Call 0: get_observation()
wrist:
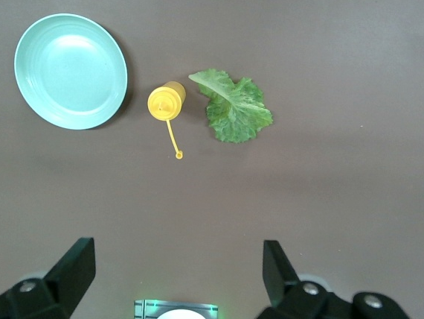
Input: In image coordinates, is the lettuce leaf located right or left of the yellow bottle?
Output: right
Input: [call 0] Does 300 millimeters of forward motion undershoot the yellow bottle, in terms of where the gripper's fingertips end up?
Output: no
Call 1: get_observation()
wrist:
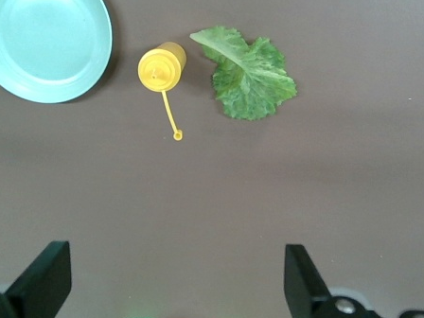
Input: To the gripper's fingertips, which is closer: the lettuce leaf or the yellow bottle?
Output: yellow bottle
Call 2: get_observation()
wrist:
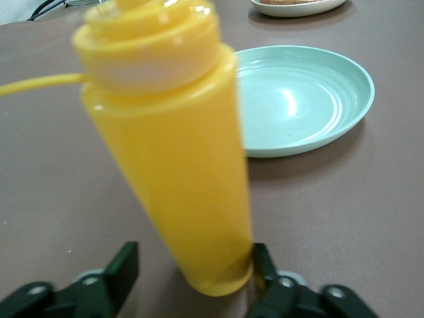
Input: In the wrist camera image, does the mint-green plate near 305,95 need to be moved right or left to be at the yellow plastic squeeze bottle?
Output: left
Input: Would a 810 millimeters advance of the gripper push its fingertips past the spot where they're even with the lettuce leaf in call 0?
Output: yes
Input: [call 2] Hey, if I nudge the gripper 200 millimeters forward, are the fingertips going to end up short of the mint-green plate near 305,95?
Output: no
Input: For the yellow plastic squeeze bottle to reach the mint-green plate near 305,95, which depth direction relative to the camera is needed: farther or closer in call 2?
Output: farther
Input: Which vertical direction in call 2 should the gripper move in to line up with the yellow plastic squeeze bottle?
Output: up
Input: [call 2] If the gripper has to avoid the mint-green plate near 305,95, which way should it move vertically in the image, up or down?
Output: down
